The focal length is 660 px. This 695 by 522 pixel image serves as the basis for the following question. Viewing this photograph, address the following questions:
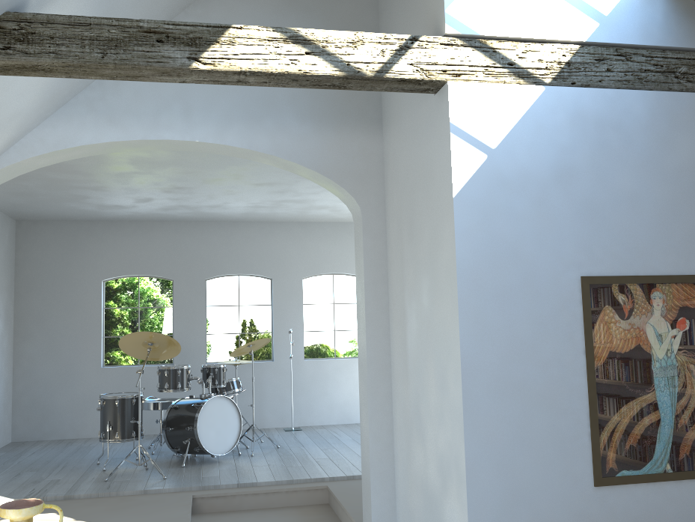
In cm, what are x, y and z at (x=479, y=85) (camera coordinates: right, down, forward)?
(67, -90, 342)

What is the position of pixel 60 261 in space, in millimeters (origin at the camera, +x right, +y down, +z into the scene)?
(-3904, 10, 8968)

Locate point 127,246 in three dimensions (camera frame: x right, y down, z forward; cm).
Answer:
(-306, -20, 917)

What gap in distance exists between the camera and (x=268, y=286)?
31.6ft

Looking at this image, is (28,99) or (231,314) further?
(231,314)

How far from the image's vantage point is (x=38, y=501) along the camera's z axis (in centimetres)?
445

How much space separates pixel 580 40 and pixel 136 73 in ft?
7.58

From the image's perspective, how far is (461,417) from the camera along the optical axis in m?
3.23

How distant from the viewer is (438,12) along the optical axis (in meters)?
3.52

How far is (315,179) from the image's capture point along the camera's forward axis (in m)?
4.68

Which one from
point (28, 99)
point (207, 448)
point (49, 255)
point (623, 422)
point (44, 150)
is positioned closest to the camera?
point (623, 422)

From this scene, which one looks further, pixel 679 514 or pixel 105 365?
pixel 105 365

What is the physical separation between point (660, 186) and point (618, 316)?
75cm

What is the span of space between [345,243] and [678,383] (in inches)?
262

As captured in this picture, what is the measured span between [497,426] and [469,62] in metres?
1.84

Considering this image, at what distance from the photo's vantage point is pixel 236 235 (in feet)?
31.2

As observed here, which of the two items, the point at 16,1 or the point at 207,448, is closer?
the point at 16,1

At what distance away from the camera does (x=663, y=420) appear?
3427 millimetres

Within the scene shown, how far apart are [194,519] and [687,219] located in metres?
4.33

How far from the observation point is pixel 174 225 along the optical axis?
9.34 m

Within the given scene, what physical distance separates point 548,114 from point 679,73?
33.9 inches

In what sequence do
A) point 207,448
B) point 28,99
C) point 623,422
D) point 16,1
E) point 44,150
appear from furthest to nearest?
point 207,448 → point 44,150 → point 28,99 → point 623,422 → point 16,1

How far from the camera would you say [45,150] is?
13.7ft
